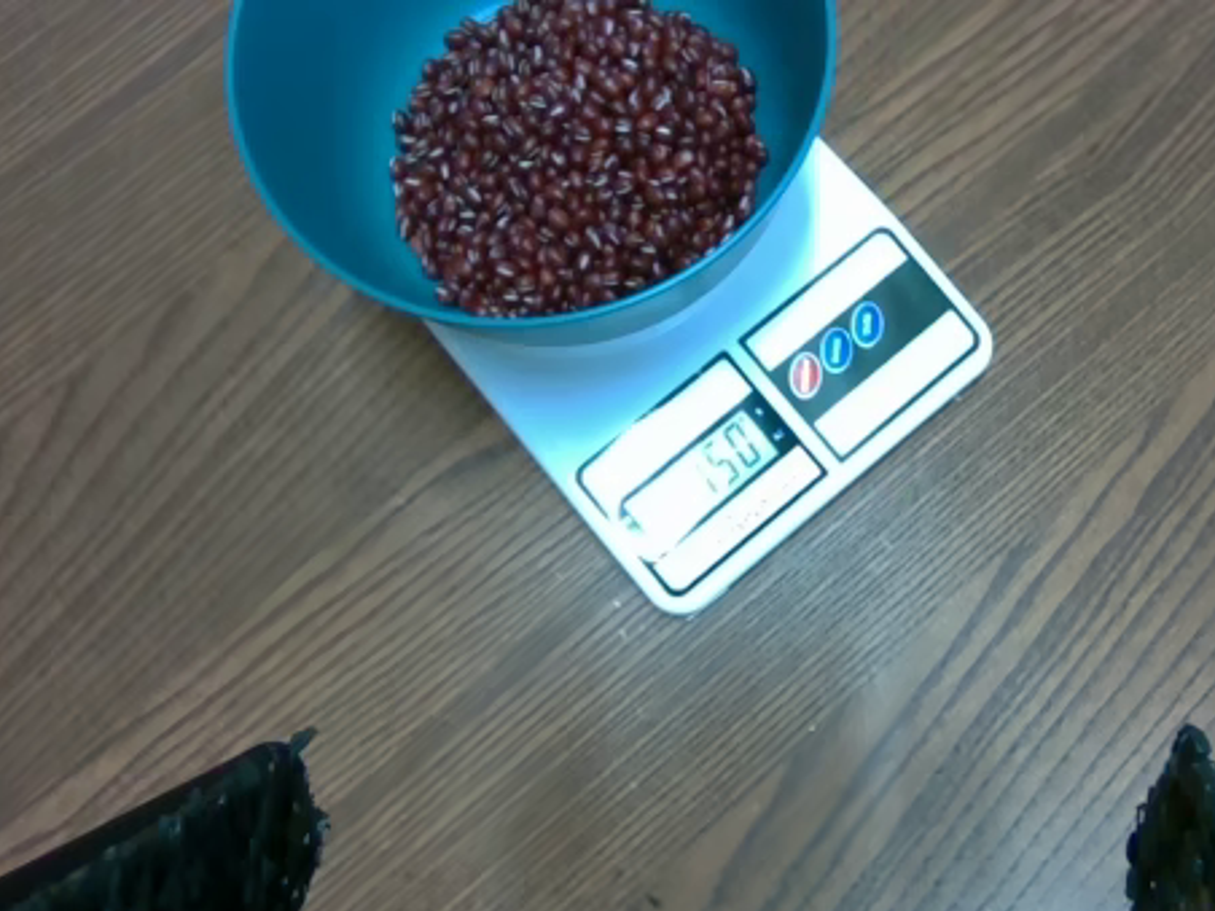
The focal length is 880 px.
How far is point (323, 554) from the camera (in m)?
0.311
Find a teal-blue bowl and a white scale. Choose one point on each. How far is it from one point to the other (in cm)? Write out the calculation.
Teal-blue bowl: at (323, 55), depth ≈ 26.6 cm
White scale: at (700, 428), depth ≈ 29.9 cm
Offset in the image plane ≈ 16.1 cm
Depth offset = 29.9 - 26.6 = 3.3 cm
Straight-line distance = √(offset in the image plane² + depth offset²) = √(16.1² + 3.3²) = 16.4 cm
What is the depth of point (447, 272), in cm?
28.0
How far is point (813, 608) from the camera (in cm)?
30.5
